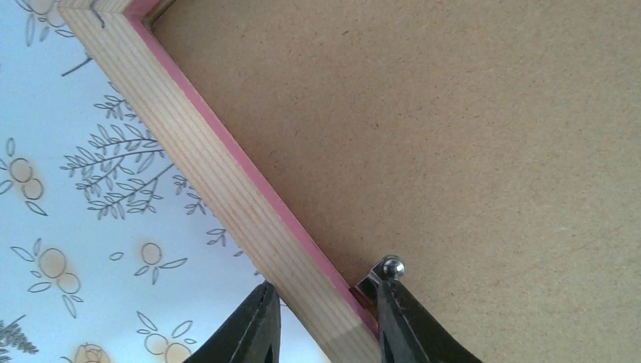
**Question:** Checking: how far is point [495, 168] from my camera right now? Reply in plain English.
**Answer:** Point [495, 168] appears at a camera distance of 3.8 in.

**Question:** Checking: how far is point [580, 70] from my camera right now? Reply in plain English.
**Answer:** Point [580, 70] appears at a camera distance of 3.5 in.

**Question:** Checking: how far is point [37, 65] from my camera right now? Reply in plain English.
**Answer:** Point [37, 65] appears at a camera distance of 4.5 in.

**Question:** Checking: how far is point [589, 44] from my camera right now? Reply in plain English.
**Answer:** Point [589, 44] appears at a camera distance of 3.4 in.

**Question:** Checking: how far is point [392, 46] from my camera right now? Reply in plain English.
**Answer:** Point [392, 46] appears at a camera distance of 3.7 in.

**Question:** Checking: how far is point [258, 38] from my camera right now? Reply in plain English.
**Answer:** Point [258, 38] appears at a camera distance of 3.9 in.

